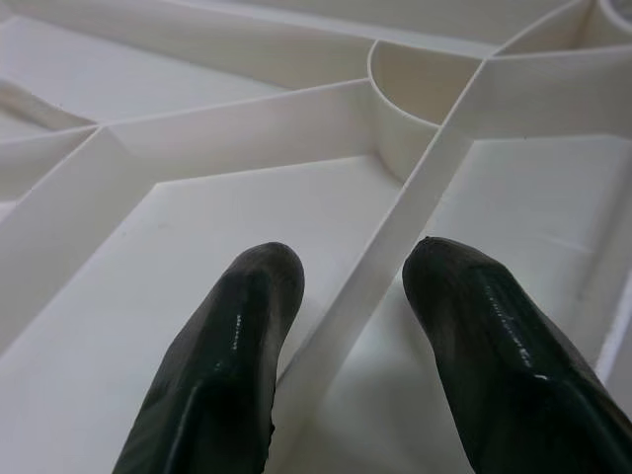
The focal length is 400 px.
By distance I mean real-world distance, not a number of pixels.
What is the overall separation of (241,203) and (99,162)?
0.220ft

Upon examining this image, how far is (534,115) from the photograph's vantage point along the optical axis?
0.132 m

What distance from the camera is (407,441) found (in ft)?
0.301

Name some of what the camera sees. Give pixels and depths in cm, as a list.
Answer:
- raised rib (394, 247): 11.7 cm

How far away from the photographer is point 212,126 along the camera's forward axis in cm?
16.4

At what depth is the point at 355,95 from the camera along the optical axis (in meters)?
0.144

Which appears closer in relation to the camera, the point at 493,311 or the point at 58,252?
the point at 493,311

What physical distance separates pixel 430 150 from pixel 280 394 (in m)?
0.082

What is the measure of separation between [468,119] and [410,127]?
0.020 metres

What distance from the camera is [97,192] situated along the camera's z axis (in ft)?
0.550

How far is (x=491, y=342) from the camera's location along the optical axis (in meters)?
0.062

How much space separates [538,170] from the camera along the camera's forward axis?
12.7 cm

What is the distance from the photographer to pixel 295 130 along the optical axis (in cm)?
15.7

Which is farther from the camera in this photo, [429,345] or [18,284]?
[18,284]

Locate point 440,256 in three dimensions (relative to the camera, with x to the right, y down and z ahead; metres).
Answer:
(0.025, 0.005, 0.083)

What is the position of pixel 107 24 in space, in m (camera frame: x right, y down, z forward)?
(-0.126, -0.122, 0.233)

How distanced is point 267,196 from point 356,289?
0.067 meters
